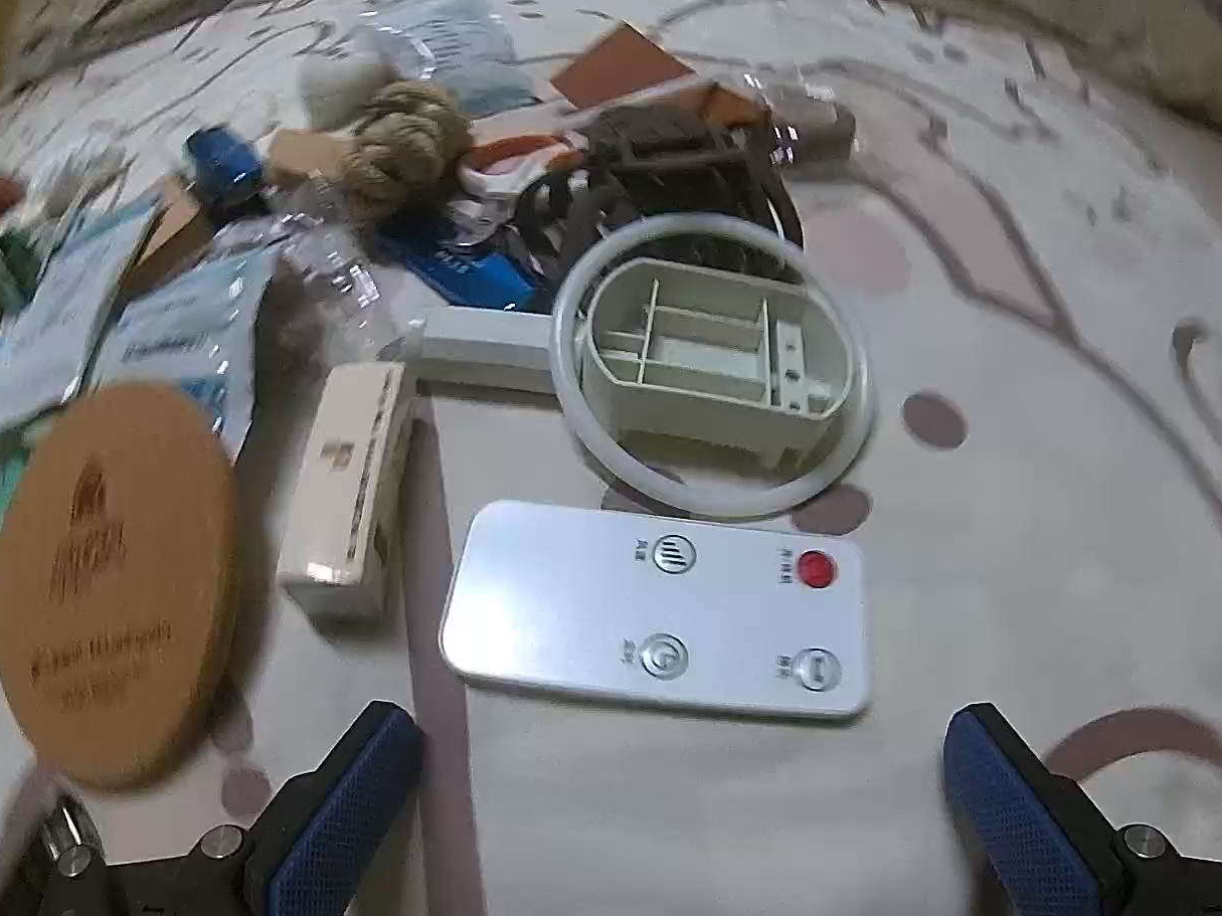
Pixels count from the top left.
longest dimension the white remote control at pixel (581, 602)
[cm] Leave out the unit.

8.5

distance from camera to the white remote control at pixel (581, 602)? [cm] Leave out the unit.

12.2

